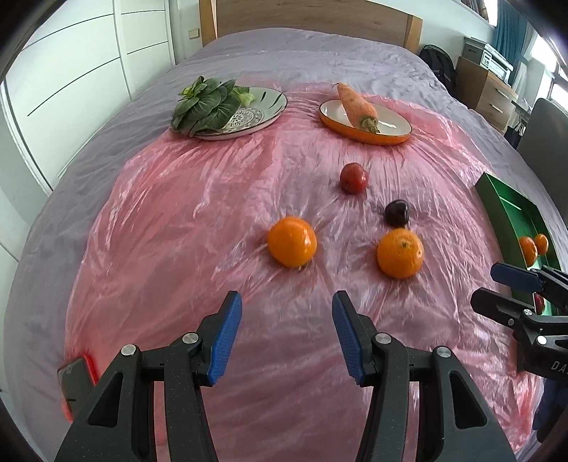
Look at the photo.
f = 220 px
[request] With depth measured from the camera, does `depth(the carrot) > depth(the large orange at (293,242))` hold?
[A] yes [B] no
[reply] A
[request] Would the large orange at (293,242) need a longer hook than the carrot to pull it in to the camera?
[A] no [B] yes
[reply] A
